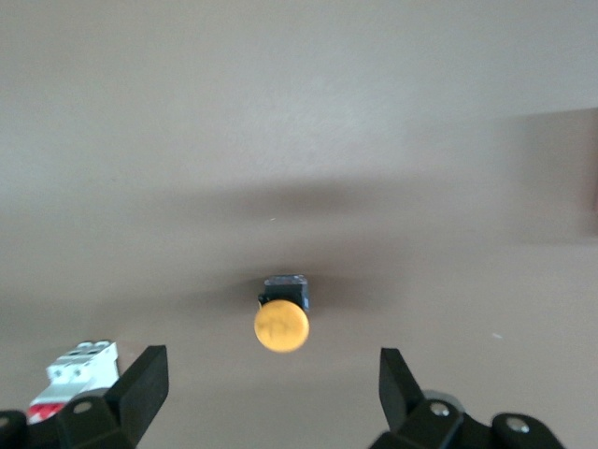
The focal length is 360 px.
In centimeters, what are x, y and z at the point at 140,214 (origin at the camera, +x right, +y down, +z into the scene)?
(-14.5, -1.0, 32.4)

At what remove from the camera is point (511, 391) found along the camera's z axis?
1.135ft

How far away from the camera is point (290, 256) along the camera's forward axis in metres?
0.328

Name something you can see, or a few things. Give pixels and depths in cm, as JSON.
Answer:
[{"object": "orange-yellow button", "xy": [281, 324], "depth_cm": 25.9}]

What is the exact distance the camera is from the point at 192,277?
334 mm

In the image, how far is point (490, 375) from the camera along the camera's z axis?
13.53 inches

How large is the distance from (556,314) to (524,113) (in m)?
0.185

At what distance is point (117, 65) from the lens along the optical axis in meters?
0.302

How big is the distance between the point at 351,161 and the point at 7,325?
364 mm

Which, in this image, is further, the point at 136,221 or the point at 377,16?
the point at 136,221

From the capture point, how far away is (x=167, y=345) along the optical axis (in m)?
0.347

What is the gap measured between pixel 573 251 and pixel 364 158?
0.205m

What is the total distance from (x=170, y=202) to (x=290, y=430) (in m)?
0.252

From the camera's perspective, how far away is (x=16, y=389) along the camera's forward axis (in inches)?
14.18

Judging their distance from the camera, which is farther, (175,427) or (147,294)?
(175,427)

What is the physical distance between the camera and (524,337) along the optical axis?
336 mm

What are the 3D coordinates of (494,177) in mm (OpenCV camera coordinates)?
(167, -42, 310)

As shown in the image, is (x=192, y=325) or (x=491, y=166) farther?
(x=192, y=325)
